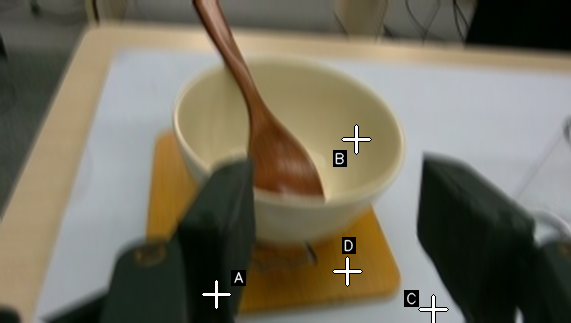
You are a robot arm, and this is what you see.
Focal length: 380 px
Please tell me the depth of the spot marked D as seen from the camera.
21.0 cm.
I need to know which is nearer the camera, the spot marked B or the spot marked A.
The spot marked A.
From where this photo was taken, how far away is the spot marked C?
20.3 cm.
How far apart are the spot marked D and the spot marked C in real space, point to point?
5.1 cm.
